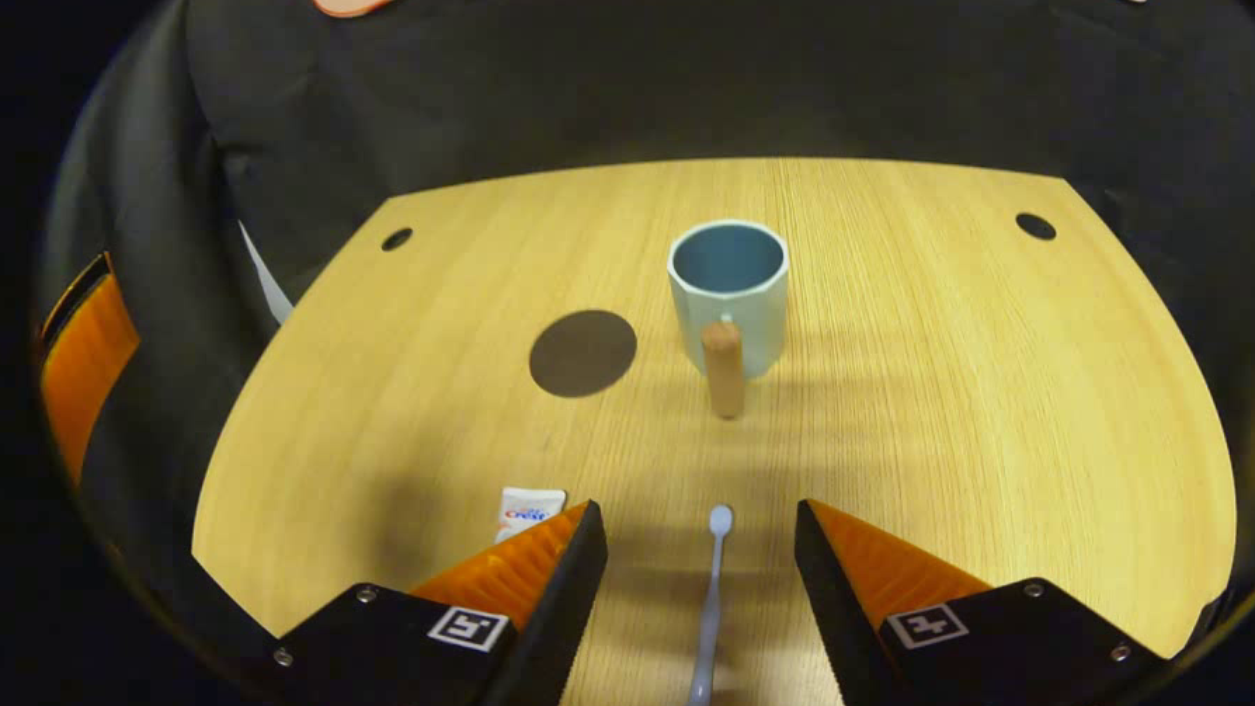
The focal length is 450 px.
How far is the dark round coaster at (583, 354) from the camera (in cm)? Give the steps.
Real size ≈ 9.2 cm
Edge pixels: (529, 371), (635, 336)
Size in pixels = √((635 − 529)² + (371 − 336)²) = 112 px
Depth = focal length × real size ÷ size in pixels = 450 × 9.2 ÷ 112 = 37.0 cm
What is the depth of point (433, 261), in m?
0.49
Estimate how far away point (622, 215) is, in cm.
49.5
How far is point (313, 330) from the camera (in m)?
0.42
